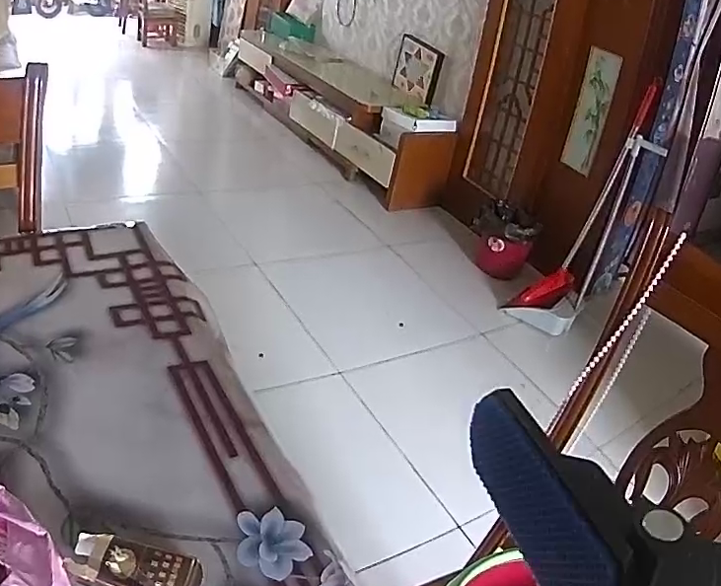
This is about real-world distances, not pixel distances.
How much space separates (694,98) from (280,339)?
1.995 m

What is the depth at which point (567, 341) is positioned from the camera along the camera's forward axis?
2168 mm

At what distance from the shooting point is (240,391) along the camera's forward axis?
0.566 metres

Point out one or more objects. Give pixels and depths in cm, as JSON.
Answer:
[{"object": "pink wrapper", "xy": [19, 560], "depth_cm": 32.6}, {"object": "brown packet", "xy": [137, 570], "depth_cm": 36.0}]

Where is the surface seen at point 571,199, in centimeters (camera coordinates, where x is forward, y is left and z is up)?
(235.1, -87.1, 35.2)

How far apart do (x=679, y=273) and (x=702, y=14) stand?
6.652ft

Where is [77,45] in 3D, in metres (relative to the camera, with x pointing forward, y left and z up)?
(4.231, 2.242, 2.003)

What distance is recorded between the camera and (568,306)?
2.234 meters

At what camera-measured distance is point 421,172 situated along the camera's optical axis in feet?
8.999

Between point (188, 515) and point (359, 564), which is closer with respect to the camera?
point (188, 515)

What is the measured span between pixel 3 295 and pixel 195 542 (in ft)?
1.197

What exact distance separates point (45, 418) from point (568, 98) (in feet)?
7.541

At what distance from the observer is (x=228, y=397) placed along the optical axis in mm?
556

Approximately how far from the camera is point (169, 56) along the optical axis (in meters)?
4.360

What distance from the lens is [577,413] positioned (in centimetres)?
71.6

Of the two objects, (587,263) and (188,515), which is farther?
(587,263)

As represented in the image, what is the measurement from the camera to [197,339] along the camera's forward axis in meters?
0.610

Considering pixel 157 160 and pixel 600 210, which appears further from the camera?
pixel 157 160
